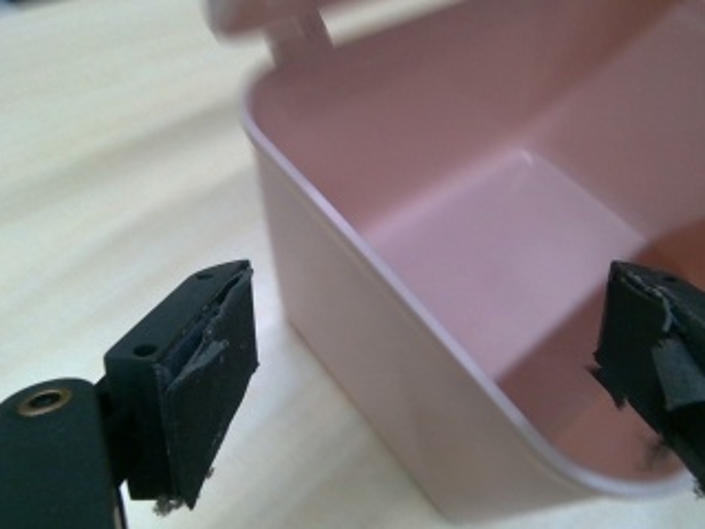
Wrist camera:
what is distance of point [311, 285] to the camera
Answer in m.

~0.176 m

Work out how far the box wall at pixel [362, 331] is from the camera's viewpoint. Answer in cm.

~15.4 cm

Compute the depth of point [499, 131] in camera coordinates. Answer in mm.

~296 mm

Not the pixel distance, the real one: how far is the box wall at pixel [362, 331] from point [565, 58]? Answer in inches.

~8.4 in

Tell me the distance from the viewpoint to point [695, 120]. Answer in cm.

~23.2 cm

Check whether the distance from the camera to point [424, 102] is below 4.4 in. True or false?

False

